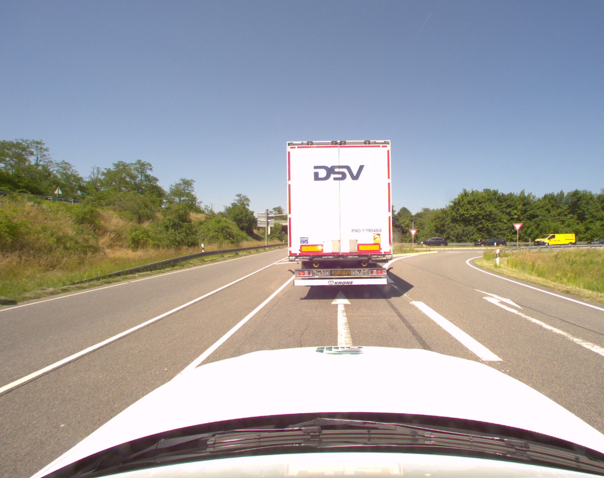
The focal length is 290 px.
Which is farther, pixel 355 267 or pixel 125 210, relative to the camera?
pixel 125 210

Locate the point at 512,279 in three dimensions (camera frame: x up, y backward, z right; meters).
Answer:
(-1.55, -10.27, 8.22)

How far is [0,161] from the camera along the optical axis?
1182 inches

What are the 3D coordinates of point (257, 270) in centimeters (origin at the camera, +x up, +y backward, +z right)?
(-155, -1479, -214)

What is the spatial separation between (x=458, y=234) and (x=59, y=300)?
52.8 metres

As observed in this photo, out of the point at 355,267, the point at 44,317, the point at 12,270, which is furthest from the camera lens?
the point at 12,270

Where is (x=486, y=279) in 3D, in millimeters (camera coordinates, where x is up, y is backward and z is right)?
(-1515, -10164, 7074)

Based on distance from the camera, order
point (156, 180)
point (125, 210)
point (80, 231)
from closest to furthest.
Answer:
point (80, 231), point (125, 210), point (156, 180)

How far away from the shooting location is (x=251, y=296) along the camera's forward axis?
318 inches

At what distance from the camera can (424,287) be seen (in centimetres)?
855

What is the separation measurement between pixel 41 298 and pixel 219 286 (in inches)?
181

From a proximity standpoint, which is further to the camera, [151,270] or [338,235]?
[151,270]

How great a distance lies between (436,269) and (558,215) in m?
51.6

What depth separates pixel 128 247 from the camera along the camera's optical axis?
2385cm

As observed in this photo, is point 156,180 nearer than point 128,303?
No

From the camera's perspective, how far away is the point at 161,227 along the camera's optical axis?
28849 millimetres

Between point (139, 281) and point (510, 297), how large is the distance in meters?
12.9

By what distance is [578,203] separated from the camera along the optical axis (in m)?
49.0

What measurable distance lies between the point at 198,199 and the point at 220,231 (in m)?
48.5

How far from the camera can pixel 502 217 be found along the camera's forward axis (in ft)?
152

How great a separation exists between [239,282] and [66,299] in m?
4.59

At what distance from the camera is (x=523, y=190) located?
164 feet

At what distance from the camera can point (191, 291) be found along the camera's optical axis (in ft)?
30.3
